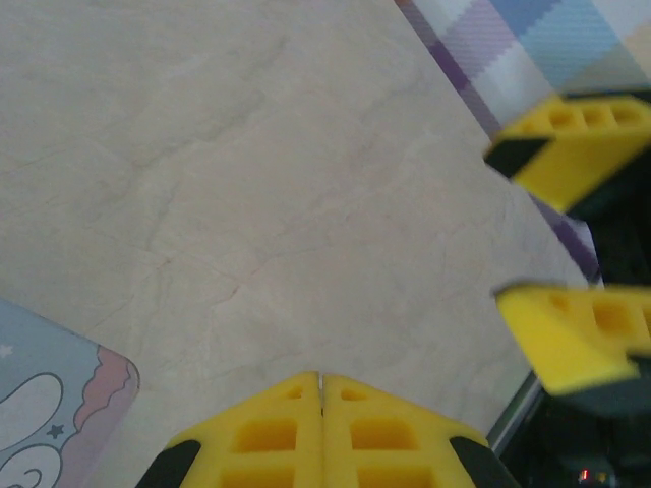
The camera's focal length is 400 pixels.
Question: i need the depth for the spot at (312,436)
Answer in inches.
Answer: 2.5 inches, roughly.

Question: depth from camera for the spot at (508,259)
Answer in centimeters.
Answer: That's 48.7 centimeters.

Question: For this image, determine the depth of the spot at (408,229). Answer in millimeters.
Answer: I'd say 426 millimeters.

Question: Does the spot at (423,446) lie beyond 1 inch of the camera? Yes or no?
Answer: Yes.

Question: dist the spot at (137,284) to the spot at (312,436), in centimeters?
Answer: The distance is about 25.1 centimeters.

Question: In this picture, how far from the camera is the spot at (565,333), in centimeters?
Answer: Roughly 12.1 centimeters.

